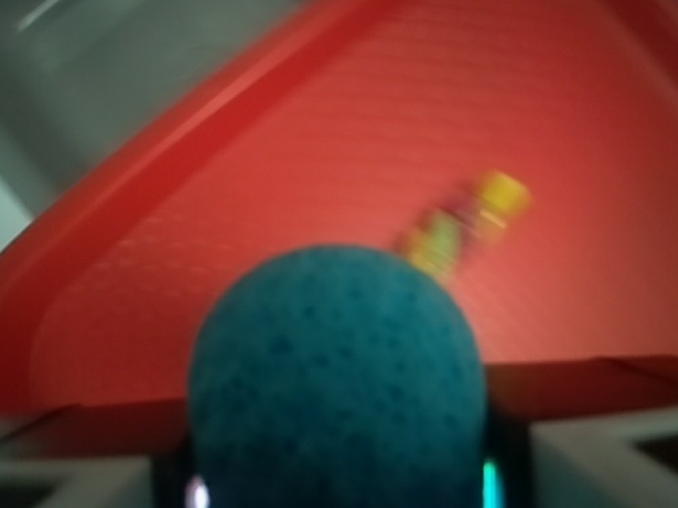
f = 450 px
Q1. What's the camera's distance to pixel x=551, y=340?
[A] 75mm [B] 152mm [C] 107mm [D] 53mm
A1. B

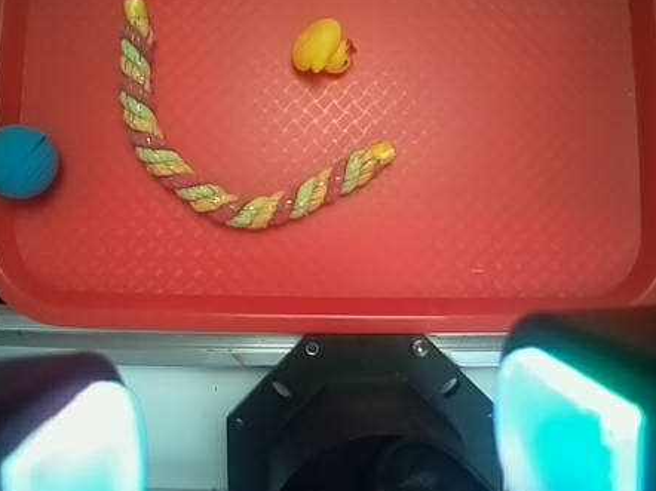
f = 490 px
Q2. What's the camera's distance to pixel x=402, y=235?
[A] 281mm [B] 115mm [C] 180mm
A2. A

